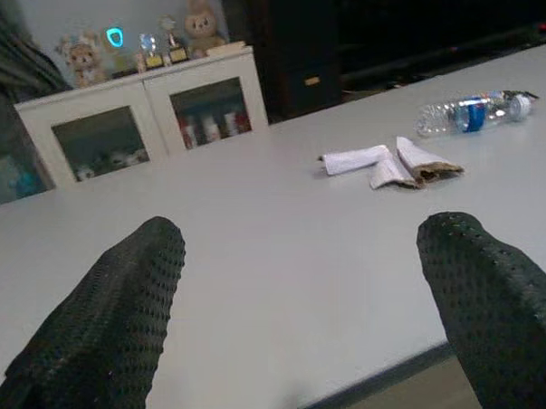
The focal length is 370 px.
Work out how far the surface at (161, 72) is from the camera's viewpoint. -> Approximately 109.9 cm.
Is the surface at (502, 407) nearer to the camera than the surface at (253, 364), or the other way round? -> The surface at (502, 407).
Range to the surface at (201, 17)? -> Approximately 133.5 cm.
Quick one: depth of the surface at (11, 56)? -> Approximately 119.4 cm.
